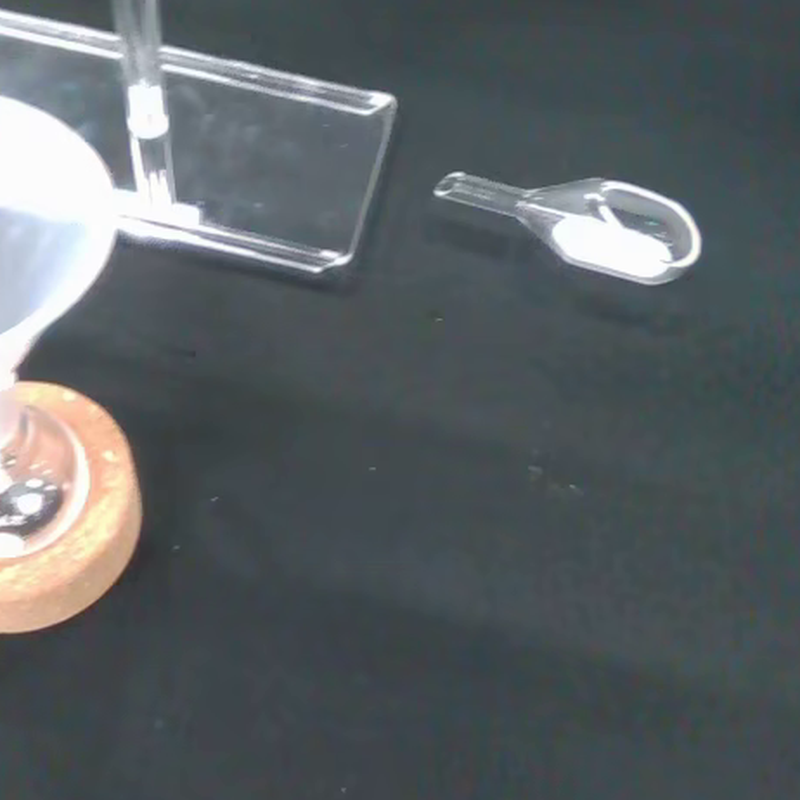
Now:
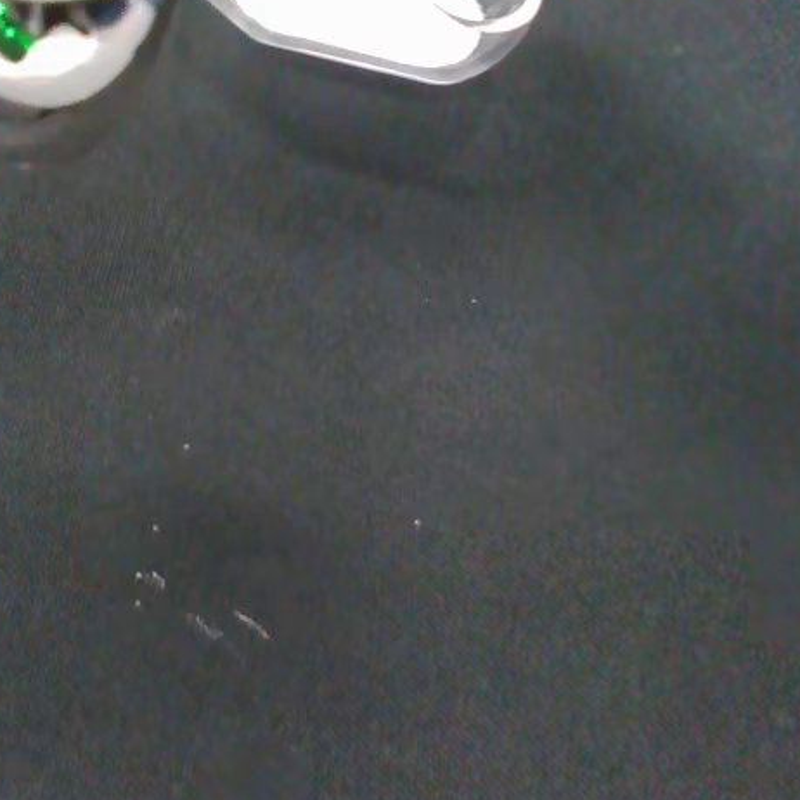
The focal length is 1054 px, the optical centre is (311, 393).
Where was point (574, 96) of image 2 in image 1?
[711, 291]
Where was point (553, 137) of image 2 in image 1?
[701, 309]
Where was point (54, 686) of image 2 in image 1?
[502, 503]
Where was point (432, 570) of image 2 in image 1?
[648, 478]
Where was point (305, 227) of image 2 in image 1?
[591, 340]
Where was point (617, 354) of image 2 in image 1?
[728, 402]
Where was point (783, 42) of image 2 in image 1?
out of view
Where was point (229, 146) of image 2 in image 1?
[557, 304]
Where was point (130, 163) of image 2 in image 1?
[516, 309]
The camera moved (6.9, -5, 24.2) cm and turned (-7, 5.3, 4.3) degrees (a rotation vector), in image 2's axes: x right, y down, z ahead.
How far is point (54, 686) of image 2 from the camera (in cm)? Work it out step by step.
Match in image 1: (502, 503)
Lens distortion: small
Without the rotation = (502, 503) rotated by (7, -5.3, -4.3) degrees = (405, 363)
Parallax in x = 405 - 54 = 351 px
Pixels from centre = 405 - 311 = 94 px
Depth = (focal length · move right - pixels from centre · move ahead) / parallax = (1054 · 6.9 - 94 · 24.2) / 351 = (7272.6 - 2274.8) / 351 = 4997.8 / 351 = 14.2 cm
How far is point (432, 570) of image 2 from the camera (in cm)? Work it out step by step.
Match in image 1: (648, 478)
Lens distortion: small
Without the rotation = (648, 478) rotated by (7, -5.3, -4.3) degrees = (544, 327)
Parallax in y = 327 - 570 = -243 px
Pixels from centre = 327 - 393 = -66 px
Depth = (focal length · move down - pixels from centre · move ahead) / parallax = (1054 · (-5) - (-66) · 24.2) / (-243) = (-5270 - (-1597.2)) / (-243) = -3672.8 / (-243) = 15.1 cm
